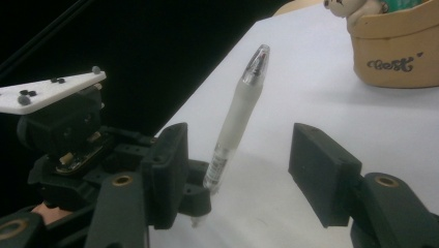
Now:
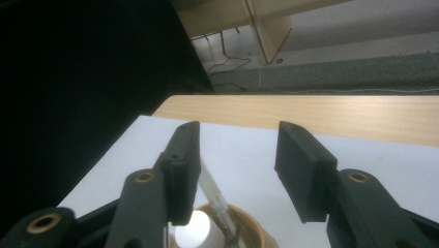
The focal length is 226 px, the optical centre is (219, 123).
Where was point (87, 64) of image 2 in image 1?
[193, 12]
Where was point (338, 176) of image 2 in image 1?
on the gripper
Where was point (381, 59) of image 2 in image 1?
out of view
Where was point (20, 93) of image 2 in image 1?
[147, 39]
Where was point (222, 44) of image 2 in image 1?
out of view
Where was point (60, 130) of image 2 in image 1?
[174, 72]
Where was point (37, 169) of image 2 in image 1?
[160, 104]
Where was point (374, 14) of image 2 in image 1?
out of view
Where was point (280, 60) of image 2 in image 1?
out of view
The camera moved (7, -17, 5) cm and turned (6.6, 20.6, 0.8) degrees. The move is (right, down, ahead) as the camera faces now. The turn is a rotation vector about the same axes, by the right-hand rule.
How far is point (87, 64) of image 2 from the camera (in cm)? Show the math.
In image 1: (193, 12)
Lens distortion: small
Without the rotation = (193, 12) rotated by (-6.6, -20.6, -0.8) degrees = (105, 33)
Disparity in y = 33 - 64 = -31 px
Pixels from centre = 33 - 123 = -90 px
Depth = (focal length * move down - pixels from centre * move ahead) / disparity = (226 * (-17) - (-90) * 5) / (-31) = (-3842 - (-450)) / (-31) = -3392 / (-31) = 109.4 cm
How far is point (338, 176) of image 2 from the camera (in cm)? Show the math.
In image 1: it moves with the camera, so can't triangulate
Depth by eye: about 6.8 cm
